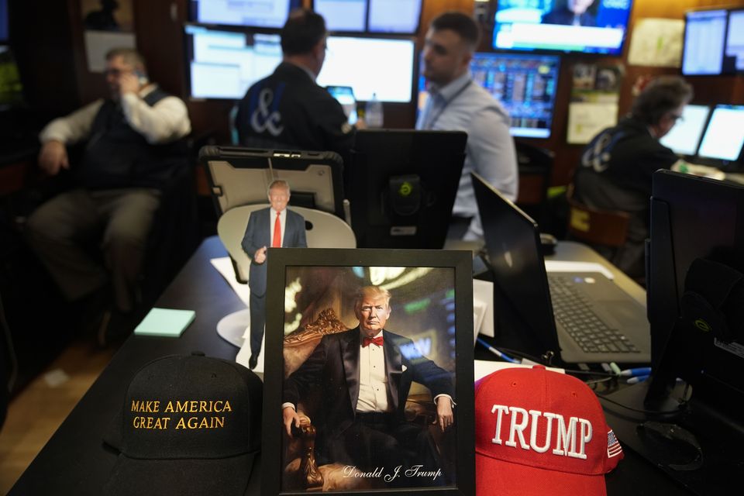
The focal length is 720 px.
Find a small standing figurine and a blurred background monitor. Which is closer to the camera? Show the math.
Small standing figurine: pixel (255, 247), depth ≈ 96.6 cm
Blurred background monitor: pixel (515, 87), depth ≈ 277.9 cm
Compare the depths: 96.6 < 277.9
Answer: small standing figurine
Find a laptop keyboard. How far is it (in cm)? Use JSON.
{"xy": [584, 320], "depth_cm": 116.9}
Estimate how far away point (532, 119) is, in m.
2.828
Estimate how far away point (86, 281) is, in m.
2.106
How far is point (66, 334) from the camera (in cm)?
210.3
